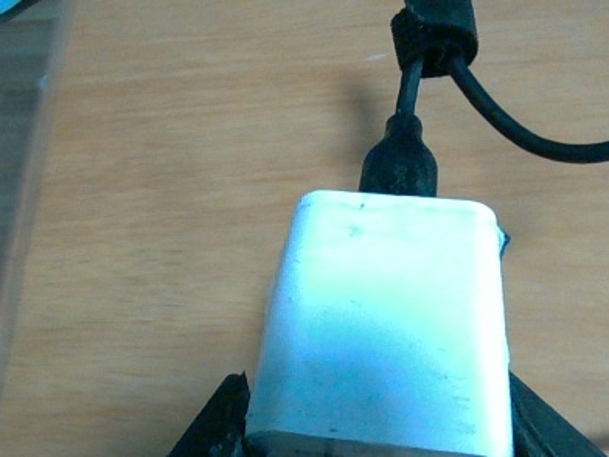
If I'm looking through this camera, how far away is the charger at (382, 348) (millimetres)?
85
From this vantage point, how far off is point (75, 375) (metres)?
0.149
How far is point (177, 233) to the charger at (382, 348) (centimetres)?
10.8
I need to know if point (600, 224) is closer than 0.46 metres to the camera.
yes
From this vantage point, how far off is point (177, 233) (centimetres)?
18.0
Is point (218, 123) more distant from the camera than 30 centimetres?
no
